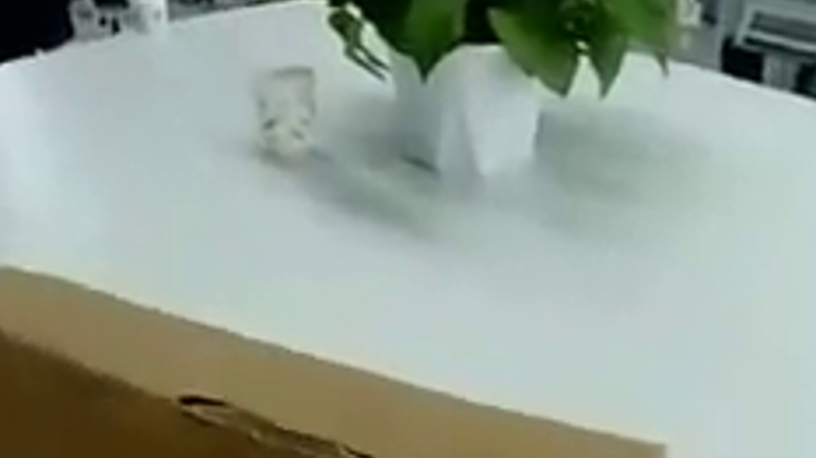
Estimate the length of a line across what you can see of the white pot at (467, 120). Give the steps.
Actual span ≈ 13.4 cm
Edge pixels: (401, 121), (540, 106)
Span in pixels = √((540 - 401)² + (121 - 106)²) = 140 px
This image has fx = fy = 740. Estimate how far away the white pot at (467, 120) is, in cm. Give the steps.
Depth = focal length × actual span / span in pixels = 740 × 13.4 / 140 = 70.8 cm
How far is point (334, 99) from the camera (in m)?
0.957
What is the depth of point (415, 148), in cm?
71.9
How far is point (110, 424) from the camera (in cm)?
13.3
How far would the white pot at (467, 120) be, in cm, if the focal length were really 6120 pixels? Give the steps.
Depth = focal length × actual span / span in pixels = 6120 × 13.4 / 140 = 585.8 cm
